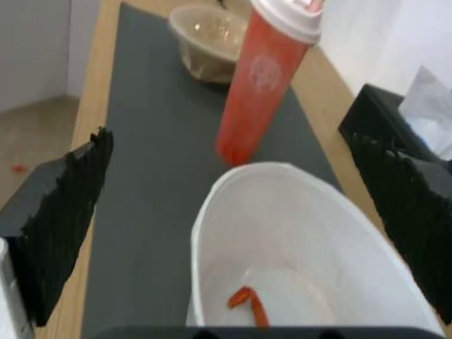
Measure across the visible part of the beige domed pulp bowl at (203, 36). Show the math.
Physical span: about 13.2 cm
Opposite edges: (193, 76), (212, 6)
Span in pixels = sqrt((212 - 193)^2 + (76 - 6)^2) = 73 px
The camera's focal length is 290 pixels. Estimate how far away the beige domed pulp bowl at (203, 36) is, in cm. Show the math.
Distance = focal length * physical span / span in pixels = 290 * 13.2 / 73 = 52.4 cm
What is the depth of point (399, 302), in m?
0.285
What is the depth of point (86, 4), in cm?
130.5
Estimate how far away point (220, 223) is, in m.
0.297
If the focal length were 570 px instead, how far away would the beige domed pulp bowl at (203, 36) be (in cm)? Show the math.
Distance = focal length * physical span / span in pixels = 570 * 13.2 / 73 = 103.1 cm
